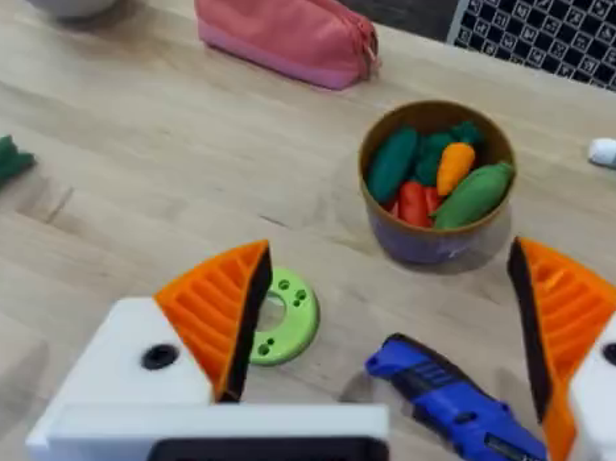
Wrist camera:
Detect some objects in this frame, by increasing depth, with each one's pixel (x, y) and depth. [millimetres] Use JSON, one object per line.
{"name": "green toy cucumber", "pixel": [478, 194], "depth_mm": 411}
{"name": "purple bowl", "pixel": [404, 243], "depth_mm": 421}
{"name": "green plastic ring", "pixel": [298, 327], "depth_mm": 427}
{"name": "orange toy carrot", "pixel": [458, 158], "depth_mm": 430}
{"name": "red toy vegetable", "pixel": [416, 203], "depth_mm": 438}
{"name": "green toy cucumber", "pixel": [392, 163], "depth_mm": 439}

